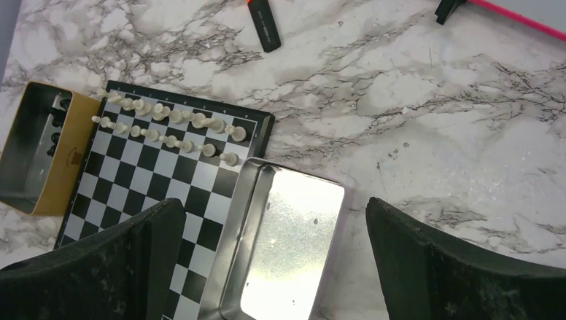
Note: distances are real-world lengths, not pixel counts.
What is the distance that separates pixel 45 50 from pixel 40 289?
673 millimetres

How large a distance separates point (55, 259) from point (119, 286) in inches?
0.84

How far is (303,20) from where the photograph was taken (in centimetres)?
39.6

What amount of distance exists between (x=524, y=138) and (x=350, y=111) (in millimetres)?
166

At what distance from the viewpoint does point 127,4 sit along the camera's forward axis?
0.515m

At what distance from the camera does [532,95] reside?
296mm

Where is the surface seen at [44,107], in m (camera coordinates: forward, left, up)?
(0.514, 0.390, 0.086)

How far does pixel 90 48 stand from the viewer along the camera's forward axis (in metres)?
0.529

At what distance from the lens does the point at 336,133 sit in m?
0.356

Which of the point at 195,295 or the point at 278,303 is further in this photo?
the point at 195,295

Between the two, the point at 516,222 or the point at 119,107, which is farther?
the point at 119,107

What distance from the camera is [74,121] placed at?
1.487 ft

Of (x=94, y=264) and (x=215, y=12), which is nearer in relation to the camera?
(x=94, y=264)

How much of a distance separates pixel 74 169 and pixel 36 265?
1.526 feet

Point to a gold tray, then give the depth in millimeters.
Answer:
(57, 174), 448 millimeters

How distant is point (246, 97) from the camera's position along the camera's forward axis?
0.405m

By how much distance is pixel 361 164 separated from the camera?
341mm

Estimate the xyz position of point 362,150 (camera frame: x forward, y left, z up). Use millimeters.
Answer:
(343, -87, 10)

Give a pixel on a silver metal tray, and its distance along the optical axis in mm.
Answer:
(287, 243), 352 mm
